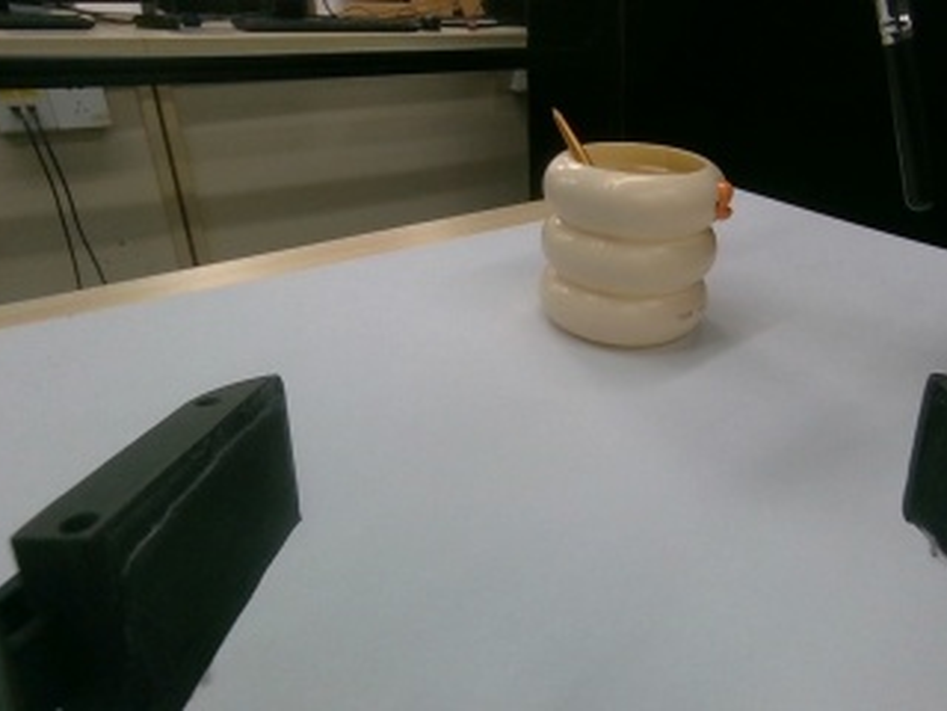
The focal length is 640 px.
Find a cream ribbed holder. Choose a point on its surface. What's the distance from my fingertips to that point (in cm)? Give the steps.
Where the fingertips would meet: at (587, 399), depth ≈ 11.4 cm
Cream ribbed holder: at (640, 202), depth ≈ 32.6 cm
Forward = object depth − fingertip depth = 32.6 − 11.4 = 21.2 cm
Right of the fingertips ≈ 4.5 cm
Down from the fingertips ≈ -8.5 cm
Distance = √(forward² + right² + down²) = √(21.2² + 4.5² + (-8.5)²) = 23.3 cm
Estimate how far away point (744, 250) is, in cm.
52.5
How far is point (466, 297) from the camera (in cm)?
42.6
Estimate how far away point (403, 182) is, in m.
1.759
